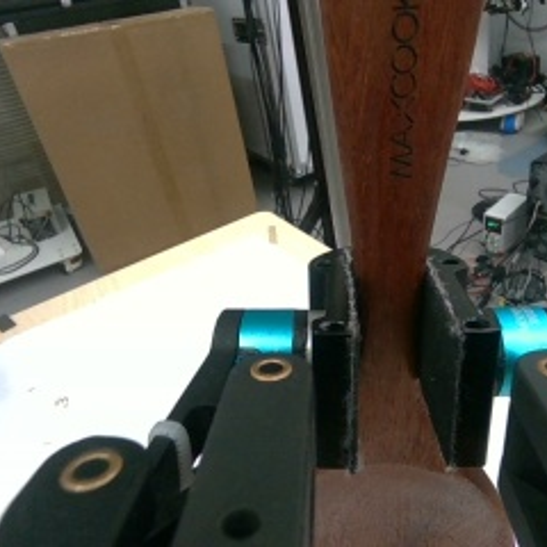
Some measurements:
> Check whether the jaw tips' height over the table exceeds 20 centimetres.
Yes.
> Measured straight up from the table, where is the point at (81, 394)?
0.0 centimetres.
